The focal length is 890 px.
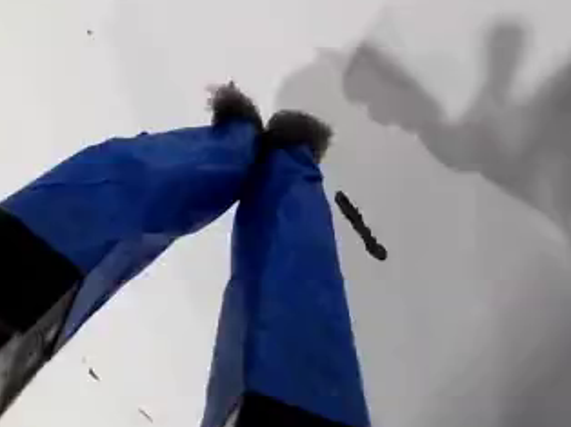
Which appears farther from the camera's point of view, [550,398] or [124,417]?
[124,417]

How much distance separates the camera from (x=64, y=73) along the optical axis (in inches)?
9.83

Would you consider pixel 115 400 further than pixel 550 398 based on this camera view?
Yes

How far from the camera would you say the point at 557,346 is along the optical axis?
0.176 m

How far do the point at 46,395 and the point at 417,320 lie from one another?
0.139 metres

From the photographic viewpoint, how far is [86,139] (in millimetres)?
248

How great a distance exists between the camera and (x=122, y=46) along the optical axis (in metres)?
0.234

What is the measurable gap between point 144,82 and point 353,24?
0.065 meters

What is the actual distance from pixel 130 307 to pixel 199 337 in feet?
0.086

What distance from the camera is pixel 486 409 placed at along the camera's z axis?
18.8 cm

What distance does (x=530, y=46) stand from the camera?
170 millimetres

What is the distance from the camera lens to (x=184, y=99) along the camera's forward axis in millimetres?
224

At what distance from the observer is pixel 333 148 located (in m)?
0.200

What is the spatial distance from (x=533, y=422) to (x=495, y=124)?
0.198ft

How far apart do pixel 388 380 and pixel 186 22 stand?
0.099 m

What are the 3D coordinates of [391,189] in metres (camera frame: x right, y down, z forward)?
(0.023, -0.005, 0.193)

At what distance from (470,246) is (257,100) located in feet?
0.203

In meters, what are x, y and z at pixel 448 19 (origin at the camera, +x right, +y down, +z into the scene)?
(0.032, -0.039, 0.179)

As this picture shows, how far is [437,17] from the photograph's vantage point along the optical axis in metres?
0.180

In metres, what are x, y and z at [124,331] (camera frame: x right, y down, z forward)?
(-0.046, 0.034, 0.253)
